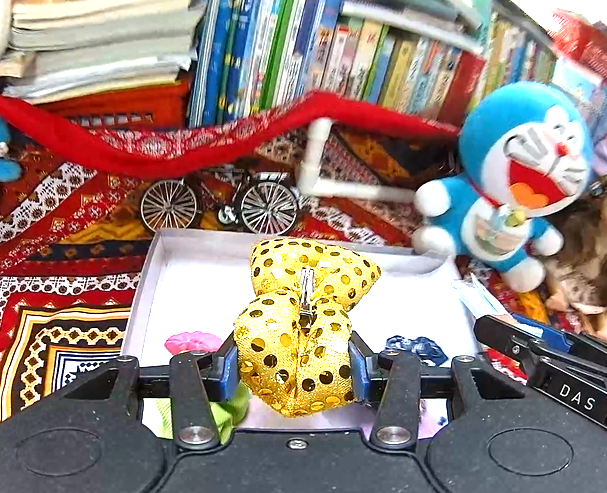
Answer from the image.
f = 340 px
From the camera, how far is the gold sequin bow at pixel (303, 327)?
Roughly 13.9 cm from the viewpoint.
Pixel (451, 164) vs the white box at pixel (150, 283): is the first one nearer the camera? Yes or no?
No.
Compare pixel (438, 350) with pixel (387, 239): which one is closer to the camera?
Looks like pixel (438, 350).
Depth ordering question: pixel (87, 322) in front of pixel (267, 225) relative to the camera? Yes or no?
Yes.
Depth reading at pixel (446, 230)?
Around 36.5 cm.
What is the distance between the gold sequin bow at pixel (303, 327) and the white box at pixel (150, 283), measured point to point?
Looks like 18.0 cm.
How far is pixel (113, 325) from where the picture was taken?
It's roughly 24.7 cm from the lens.
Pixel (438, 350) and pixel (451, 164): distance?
My estimate is 25.8 cm.
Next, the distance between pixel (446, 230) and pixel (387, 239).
Close to 7.2 cm.
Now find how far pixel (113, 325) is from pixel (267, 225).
That's roughly 18.9 cm.
